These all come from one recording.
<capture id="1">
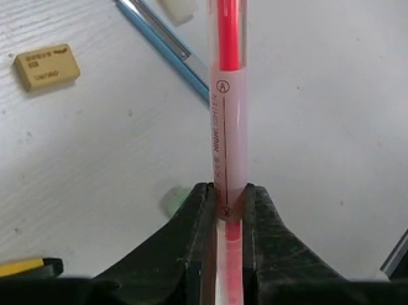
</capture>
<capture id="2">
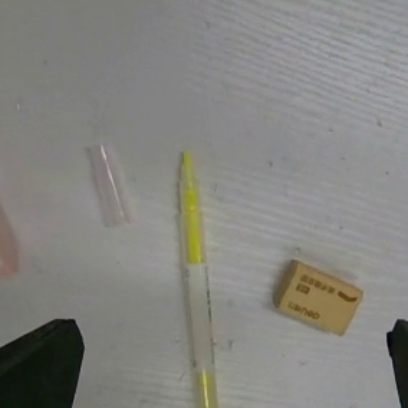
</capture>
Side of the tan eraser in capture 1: left.
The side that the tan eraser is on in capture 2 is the right.
